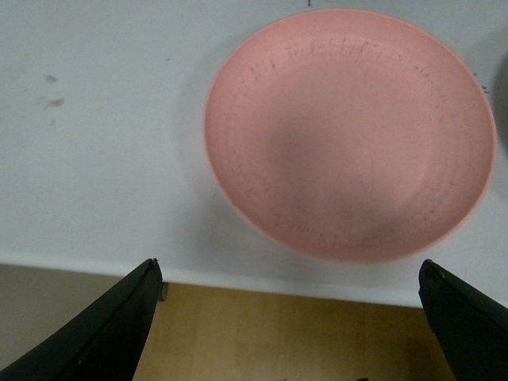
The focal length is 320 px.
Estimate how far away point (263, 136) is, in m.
0.271
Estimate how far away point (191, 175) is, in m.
0.267
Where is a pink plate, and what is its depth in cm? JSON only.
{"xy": [349, 131], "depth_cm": 27.3}
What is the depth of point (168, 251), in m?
0.247
